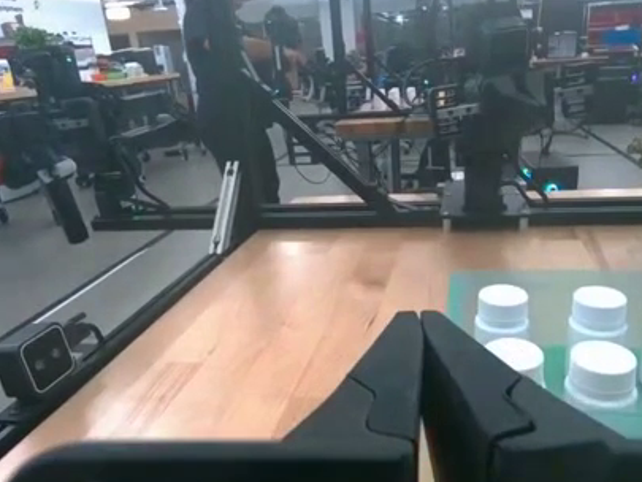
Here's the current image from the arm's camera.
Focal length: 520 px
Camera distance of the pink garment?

Pink garment not found

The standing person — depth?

75.8 cm

